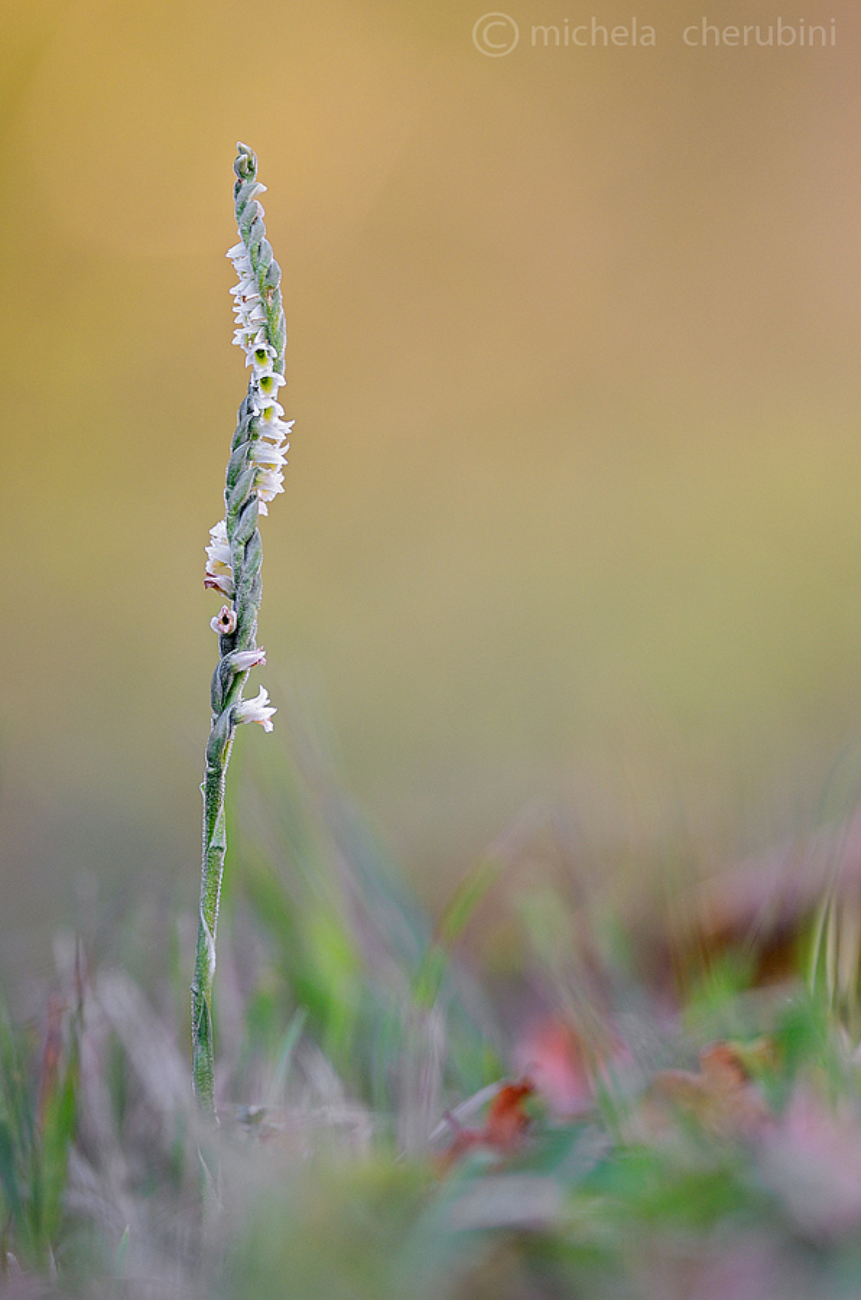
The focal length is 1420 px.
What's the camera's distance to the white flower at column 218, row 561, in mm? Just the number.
230
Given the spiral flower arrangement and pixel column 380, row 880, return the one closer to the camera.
spiral flower arrangement
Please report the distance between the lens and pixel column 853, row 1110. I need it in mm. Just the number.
220
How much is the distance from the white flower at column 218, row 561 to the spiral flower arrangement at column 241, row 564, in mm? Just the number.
4
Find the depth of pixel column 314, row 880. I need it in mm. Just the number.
309
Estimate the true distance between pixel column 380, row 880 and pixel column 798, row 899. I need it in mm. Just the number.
92
